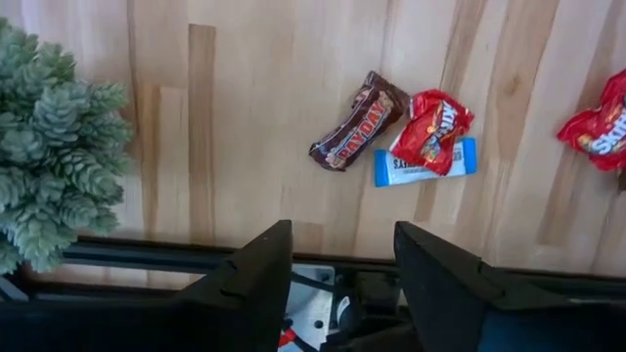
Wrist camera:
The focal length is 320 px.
**If this photo were flipped top-to-bottom, on which side of centre would the red packet at (440, 122) be: right or left?
[A] left
[B] right**
[B]

**To bring the camera into contact with one of the red packet at (440, 122) or the plant at (66, 133), which needs less travel?
[A] the red packet
[B] the plant**
[B]

**To swap the places of the plant at (66, 133) and the red packet at (440, 122), which way in the image must the plant at (66, 133) move, left or right?
[A] right
[B] left**
[A]

**Measuring the plant at (66, 133)'s sideways offset from the gripper along the camera's left-to-right axis, is it positive or negative?
[A] positive
[B] negative**
[B]

